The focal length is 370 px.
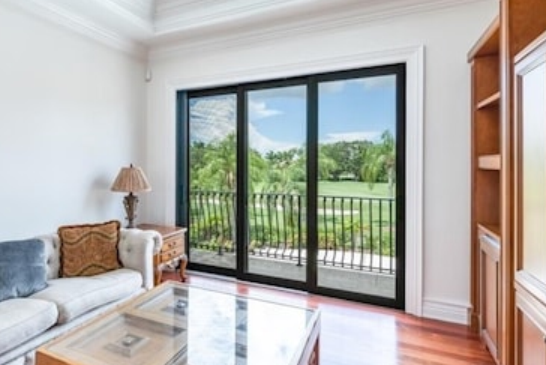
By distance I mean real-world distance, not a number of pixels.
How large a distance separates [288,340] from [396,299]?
1.98m

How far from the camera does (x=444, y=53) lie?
133 inches

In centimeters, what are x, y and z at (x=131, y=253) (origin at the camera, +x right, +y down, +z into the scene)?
(-125, 61, 309)

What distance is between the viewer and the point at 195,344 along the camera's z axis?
182 centimetres

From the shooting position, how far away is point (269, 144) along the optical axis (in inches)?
160

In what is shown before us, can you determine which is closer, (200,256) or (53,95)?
(53,95)

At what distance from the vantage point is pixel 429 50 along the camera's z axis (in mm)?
3399

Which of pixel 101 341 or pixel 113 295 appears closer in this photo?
pixel 101 341

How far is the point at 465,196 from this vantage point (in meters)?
3.39

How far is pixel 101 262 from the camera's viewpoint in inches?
115

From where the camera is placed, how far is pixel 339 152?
3799mm

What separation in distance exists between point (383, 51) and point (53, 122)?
303 centimetres

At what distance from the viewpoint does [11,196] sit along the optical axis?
2735mm

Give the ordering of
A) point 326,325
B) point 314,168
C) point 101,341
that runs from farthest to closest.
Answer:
point 314,168 > point 326,325 > point 101,341

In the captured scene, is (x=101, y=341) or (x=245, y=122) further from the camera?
(x=245, y=122)

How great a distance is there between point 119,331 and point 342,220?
2.56 meters

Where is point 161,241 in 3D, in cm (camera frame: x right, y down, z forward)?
(-107, 55, 337)

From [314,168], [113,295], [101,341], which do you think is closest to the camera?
[101,341]

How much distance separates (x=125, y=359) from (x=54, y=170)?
7.44 feet

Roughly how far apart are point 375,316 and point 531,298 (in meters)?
1.63

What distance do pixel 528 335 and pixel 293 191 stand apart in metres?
2.30

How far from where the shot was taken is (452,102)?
338 centimetres

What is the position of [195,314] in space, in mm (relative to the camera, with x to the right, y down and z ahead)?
(-472, 770, 2168)
